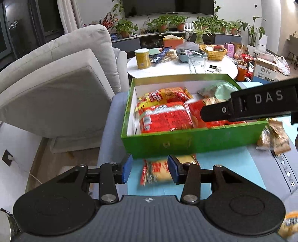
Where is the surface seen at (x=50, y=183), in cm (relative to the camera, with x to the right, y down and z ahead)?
(-5.7, 3.4, 6.1)

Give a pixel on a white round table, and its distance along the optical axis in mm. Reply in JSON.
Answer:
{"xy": [167, 68], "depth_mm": 775}

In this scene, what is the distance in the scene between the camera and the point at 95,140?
750mm

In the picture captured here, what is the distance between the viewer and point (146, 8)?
1.673 m

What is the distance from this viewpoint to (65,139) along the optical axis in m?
0.763

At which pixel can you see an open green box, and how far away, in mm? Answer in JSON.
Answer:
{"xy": [186, 141], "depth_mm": 226}

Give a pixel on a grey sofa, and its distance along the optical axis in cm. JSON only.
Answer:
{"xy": [55, 83], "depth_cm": 31.2}

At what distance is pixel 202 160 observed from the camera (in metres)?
0.243

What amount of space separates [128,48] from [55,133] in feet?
6.067

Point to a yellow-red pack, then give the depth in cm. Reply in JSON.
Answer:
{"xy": [159, 171], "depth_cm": 21.7}

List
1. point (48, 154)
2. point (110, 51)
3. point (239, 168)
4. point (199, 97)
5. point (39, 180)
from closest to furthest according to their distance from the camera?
point (239, 168)
point (199, 97)
point (110, 51)
point (39, 180)
point (48, 154)

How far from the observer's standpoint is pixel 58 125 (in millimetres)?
554

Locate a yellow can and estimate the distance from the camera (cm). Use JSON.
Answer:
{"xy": [142, 58], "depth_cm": 76.3}

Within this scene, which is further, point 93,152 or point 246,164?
point 93,152

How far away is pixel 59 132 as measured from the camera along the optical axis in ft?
2.103

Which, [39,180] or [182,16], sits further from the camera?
[182,16]

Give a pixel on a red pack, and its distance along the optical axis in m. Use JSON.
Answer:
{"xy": [165, 119], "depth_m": 0.257}

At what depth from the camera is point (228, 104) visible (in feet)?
0.355

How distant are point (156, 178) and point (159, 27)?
231.1 centimetres

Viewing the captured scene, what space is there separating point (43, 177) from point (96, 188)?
939 millimetres

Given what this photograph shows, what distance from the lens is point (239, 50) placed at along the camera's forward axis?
1891 mm

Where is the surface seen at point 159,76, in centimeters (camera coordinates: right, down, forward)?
(2.8, -12.9, 35.7)

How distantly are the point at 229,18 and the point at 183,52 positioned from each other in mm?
2316
